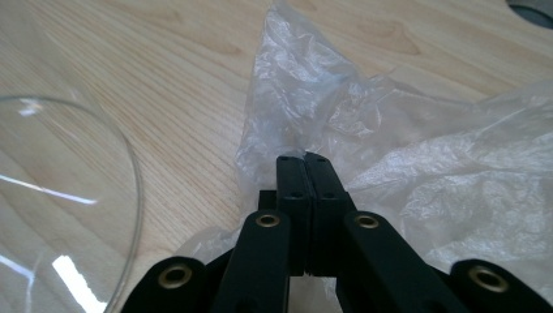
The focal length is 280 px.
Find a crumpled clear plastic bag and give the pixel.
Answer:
(419, 162)

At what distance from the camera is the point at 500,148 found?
109 mm

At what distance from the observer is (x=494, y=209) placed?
0.311 feet

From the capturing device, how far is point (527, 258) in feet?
0.290

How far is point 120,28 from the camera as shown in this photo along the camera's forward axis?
0.555 feet

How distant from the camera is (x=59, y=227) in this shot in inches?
4.48

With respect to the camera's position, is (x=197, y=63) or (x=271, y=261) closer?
(x=271, y=261)

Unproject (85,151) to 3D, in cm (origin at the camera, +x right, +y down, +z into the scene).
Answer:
(-8.8, -0.3, 13.0)

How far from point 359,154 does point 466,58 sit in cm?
10.0

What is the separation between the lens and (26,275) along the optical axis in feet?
0.346

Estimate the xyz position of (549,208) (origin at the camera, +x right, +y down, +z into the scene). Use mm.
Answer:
(92, 17, 94)

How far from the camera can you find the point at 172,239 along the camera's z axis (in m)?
0.111

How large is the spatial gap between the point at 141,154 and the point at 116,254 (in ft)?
0.144

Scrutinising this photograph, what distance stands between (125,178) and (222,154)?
4.3cm

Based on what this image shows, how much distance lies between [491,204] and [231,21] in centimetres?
15.9

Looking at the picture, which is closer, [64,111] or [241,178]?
[241,178]

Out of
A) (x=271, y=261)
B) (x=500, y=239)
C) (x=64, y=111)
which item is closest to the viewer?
(x=271, y=261)

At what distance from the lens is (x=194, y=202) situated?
0.388 feet
